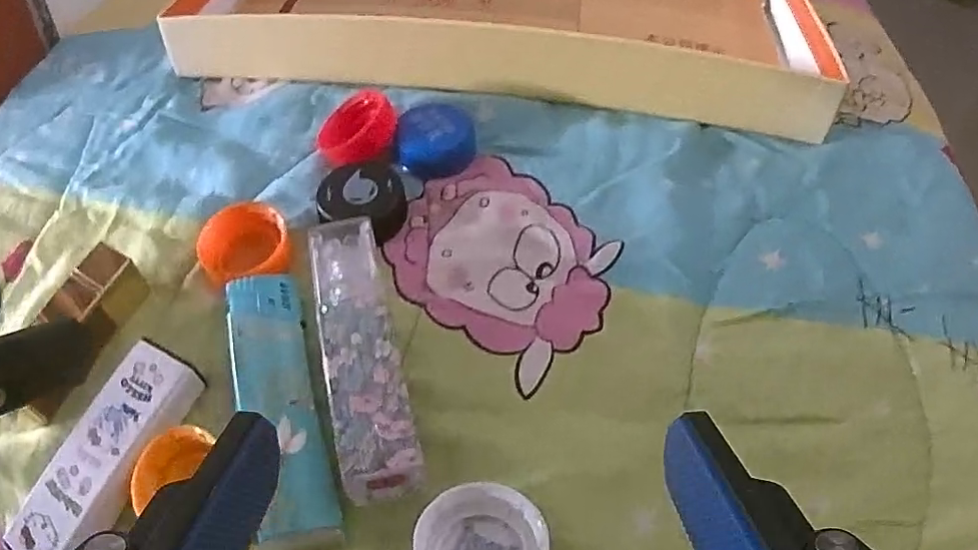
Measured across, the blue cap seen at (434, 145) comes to 1.1 inches.
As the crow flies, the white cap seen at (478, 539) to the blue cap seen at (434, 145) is 5.1 inches.
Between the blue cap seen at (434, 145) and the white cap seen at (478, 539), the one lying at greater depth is the blue cap.
